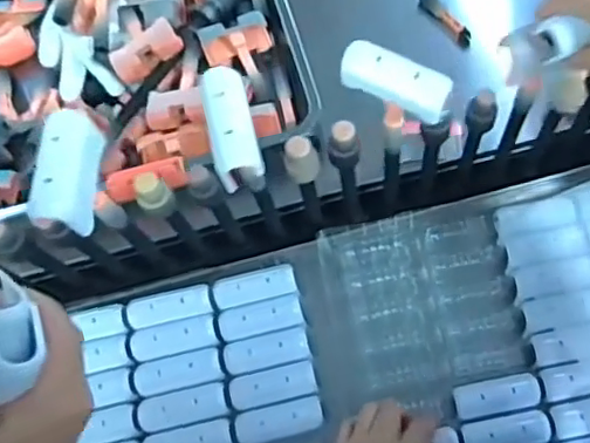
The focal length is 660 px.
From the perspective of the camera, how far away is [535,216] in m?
0.614

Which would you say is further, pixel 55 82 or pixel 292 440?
pixel 55 82

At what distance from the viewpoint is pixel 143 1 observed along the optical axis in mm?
794

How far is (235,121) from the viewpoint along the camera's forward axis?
0.444 metres

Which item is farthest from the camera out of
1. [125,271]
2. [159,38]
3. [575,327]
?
[159,38]

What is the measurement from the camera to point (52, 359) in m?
0.384

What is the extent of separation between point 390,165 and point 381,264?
0.111m

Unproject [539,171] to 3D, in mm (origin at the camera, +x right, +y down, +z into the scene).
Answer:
(251, -50, 647)

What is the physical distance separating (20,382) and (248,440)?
10.00 inches

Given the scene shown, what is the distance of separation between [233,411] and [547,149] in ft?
1.283

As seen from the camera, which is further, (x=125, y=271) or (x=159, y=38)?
(x=159, y=38)

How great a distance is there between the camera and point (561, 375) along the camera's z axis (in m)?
0.554

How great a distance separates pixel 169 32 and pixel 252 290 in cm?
29.9

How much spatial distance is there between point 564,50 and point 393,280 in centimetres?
28.5

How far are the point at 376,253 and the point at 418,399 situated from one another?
14.7 cm

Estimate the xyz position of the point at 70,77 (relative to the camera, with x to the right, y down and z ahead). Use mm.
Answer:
(-239, -156, 764)

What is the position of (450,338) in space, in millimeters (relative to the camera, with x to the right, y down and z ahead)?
(148, 111, 605)

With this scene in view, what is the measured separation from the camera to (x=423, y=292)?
2.073 feet

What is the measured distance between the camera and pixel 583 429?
535 millimetres

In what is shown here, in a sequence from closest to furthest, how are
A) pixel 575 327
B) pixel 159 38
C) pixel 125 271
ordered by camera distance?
1. pixel 575 327
2. pixel 125 271
3. pixel 159 38

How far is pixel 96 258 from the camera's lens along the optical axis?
0.604m

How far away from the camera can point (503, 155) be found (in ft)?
2.076
